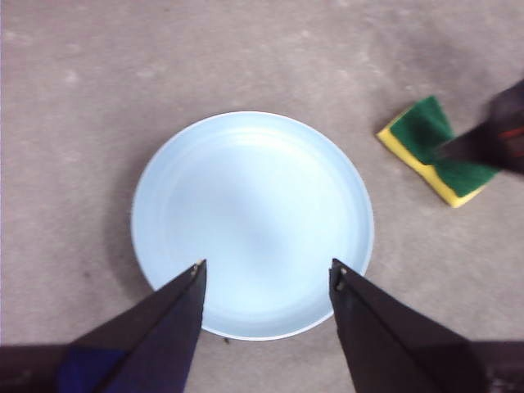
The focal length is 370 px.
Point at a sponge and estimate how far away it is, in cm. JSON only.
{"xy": [421, 128], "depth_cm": 35.4}
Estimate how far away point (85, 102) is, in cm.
36.0
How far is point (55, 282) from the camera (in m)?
0.294
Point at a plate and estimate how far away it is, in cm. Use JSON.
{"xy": [250, 192], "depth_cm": 33.8}
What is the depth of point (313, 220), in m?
0.334
